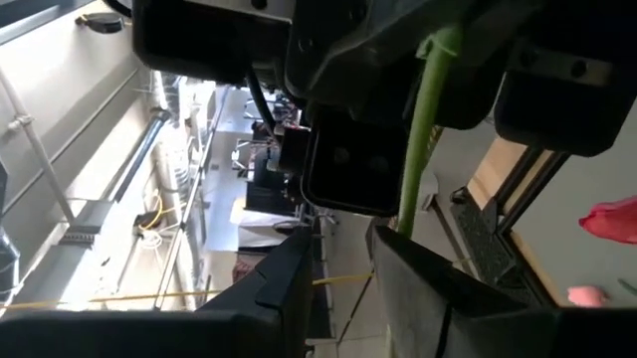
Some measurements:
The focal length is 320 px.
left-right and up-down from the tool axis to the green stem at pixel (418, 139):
1.1 cm to the right, 4.0 cm up
